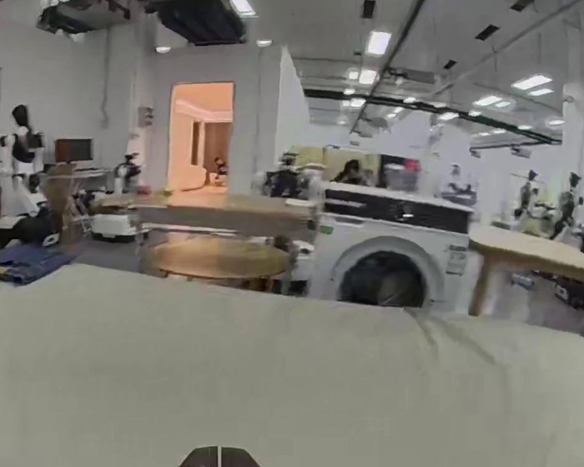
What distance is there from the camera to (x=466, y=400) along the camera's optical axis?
52.8 cm

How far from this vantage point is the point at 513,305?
3.213m

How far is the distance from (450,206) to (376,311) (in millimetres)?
589

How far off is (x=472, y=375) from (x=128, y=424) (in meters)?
0.614

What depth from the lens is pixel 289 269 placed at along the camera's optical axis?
1705 millimetres

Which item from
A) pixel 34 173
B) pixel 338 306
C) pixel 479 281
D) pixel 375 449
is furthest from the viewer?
pixel 34 173

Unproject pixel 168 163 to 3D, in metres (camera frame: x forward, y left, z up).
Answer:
(6.346, 2.241, 1.355)

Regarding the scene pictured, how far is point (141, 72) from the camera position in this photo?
558.6 centimetres

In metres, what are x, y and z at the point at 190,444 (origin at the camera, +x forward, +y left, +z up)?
(0.365, 0.116, -0.254)

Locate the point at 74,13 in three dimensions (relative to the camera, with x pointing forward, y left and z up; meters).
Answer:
(4.176, 3.042, 3.585)

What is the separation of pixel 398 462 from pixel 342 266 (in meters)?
0.964

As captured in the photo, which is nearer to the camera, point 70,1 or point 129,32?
point 70,1

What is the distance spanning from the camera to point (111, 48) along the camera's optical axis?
5238 millimetres

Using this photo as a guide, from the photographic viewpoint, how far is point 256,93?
237.16 inches

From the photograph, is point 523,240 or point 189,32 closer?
point 523,240

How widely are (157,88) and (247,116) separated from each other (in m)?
1.801

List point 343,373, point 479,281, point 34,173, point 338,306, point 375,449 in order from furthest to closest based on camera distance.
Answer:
1. point 34,173
2. point 479,281
3. point 338,306
4. point 343,373
5. point 375,449

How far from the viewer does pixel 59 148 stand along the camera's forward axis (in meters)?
4.341

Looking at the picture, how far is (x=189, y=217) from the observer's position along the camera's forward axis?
1456 millimetres

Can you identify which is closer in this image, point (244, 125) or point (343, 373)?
point (343, 373)

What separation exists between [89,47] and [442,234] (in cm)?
644.5

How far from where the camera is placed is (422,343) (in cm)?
72.7

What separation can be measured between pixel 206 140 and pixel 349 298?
595.1 centimetres
